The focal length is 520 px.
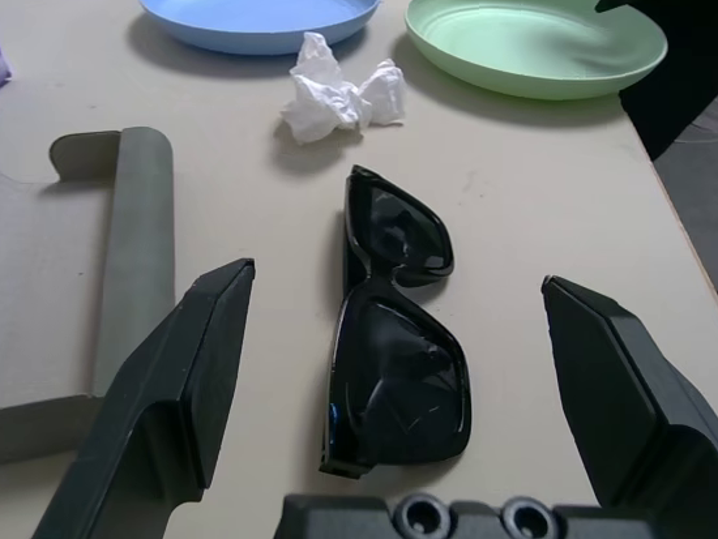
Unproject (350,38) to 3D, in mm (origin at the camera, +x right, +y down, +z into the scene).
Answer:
(-7, -192, 421)

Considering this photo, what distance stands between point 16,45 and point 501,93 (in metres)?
0.359

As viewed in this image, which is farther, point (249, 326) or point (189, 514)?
point (249, 326)

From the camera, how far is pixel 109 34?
39.8 cm

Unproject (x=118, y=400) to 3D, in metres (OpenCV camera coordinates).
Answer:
(-0.037, 0.020, 0.079)

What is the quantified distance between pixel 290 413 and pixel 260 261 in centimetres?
7.9

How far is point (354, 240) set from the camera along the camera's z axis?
0.219m

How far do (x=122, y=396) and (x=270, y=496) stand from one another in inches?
3.97

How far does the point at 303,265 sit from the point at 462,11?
1.146 ft

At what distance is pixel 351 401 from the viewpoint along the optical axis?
168 mm

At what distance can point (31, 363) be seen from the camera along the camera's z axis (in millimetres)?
191

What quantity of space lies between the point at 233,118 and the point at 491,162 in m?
0.164

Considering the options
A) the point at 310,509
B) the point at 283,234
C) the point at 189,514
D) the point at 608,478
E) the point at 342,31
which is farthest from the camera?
the point at 342,31

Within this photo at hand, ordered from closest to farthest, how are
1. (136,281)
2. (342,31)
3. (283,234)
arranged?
(136,281) < (283,234) < (342,31)

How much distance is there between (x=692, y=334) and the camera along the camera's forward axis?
0.737ft

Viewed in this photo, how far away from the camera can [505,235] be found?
26.2 centimetres

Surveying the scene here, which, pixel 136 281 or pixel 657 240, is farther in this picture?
pixel 657 240

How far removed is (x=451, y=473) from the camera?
17.5 cm

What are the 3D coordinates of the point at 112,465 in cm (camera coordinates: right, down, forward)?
(-3.3, 2.6, 6.9)

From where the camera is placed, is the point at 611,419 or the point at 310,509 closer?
the point at 310,509

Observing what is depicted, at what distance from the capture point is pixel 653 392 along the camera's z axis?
0.273 ft

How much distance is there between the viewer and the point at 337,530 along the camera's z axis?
0.058 meters

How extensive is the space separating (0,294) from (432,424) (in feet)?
0.601
